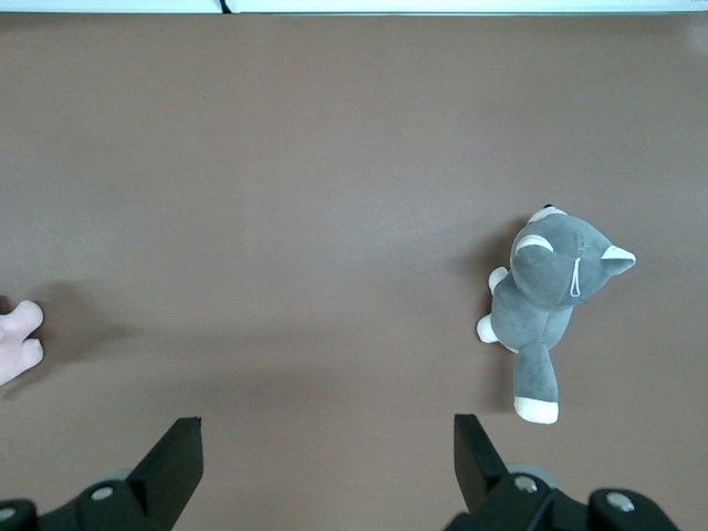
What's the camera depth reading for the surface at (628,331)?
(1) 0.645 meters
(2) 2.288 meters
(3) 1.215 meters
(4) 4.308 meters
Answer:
(1)
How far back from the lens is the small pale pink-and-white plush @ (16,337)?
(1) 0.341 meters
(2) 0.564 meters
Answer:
(2)
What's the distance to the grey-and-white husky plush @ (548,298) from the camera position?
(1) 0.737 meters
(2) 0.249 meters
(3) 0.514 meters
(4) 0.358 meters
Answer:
(3)
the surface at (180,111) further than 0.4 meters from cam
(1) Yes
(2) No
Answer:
(1)
